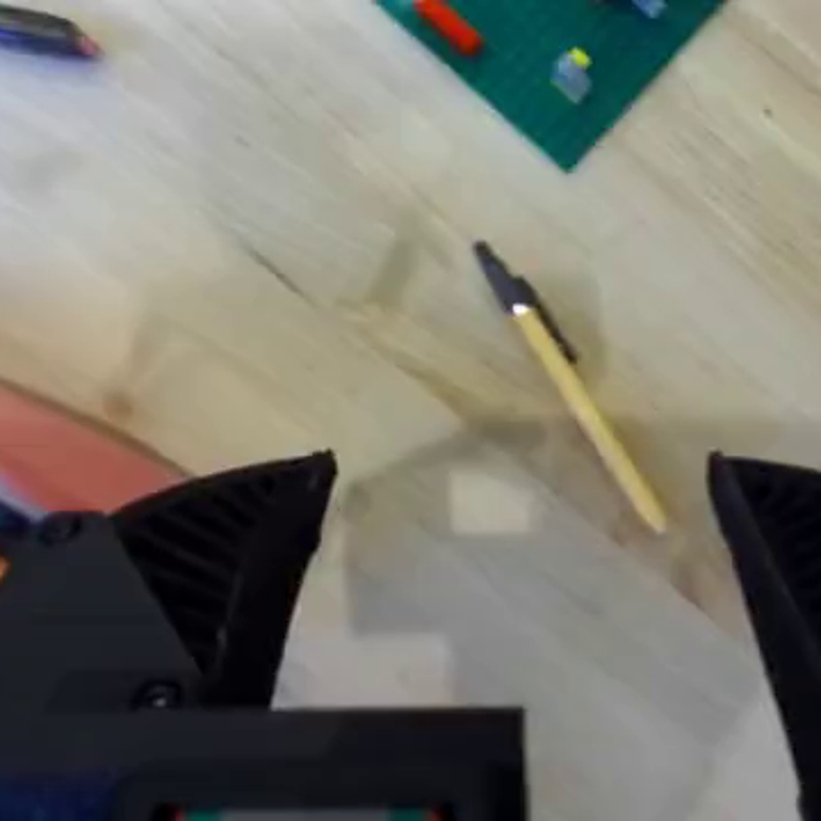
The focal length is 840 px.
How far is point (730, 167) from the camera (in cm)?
37.3
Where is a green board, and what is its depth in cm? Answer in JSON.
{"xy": [562, 126], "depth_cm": 36.7}
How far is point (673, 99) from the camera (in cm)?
37.3
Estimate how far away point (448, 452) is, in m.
0.357
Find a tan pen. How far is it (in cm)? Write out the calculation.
Location: (516, 295)
Edge pixels: (482, 242), (665, 526)
Size in pixels = √((665 - 482)² + (526 - 242)²) = 338 px
True size ≈ 14.4 cm
Depth = focal length × true size / size in pixels = 840 × 14.4 / 338 = 35.8 cm
